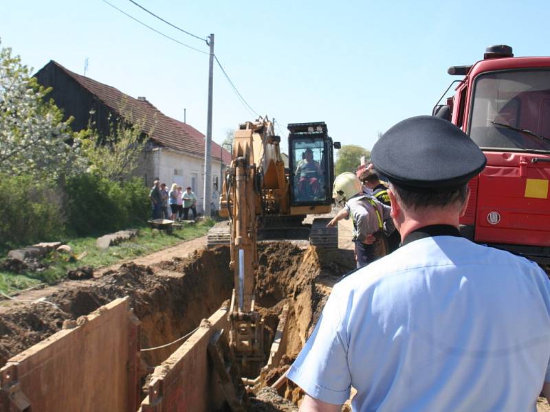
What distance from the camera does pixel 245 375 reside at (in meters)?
9.16

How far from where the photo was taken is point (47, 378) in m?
3.78

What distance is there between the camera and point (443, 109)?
6652 millimetres

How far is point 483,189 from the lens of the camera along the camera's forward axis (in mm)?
5766

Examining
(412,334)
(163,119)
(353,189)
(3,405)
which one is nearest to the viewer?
(412,334)

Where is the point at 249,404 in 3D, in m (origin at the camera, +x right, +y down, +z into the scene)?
(-0.26, 2.01, 5.93)

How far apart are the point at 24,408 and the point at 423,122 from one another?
2.77m

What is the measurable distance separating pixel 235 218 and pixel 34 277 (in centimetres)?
447

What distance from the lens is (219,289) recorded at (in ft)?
43.1

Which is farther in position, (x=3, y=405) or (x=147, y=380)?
(x=147, y=380)

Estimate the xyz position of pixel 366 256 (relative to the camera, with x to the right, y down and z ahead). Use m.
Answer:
(1.14, 0.63, 7.35)

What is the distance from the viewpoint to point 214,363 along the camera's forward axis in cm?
566

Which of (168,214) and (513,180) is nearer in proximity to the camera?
(513,180)

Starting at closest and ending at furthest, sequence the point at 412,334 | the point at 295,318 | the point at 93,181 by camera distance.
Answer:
1. the point at 412,334
2. the point at 295,318
3. the point at 93,181

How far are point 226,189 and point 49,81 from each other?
860 inches

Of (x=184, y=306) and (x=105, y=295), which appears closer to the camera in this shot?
(x=105, y=295)

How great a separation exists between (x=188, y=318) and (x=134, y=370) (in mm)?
5796

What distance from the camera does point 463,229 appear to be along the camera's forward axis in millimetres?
5891

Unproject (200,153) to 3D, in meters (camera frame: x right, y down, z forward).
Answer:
(-4.13, -2.91, 32.47)

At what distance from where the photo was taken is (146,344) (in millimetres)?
8477

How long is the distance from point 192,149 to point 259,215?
2191 cm

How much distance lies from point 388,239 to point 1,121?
12.7 m

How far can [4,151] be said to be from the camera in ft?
53.2
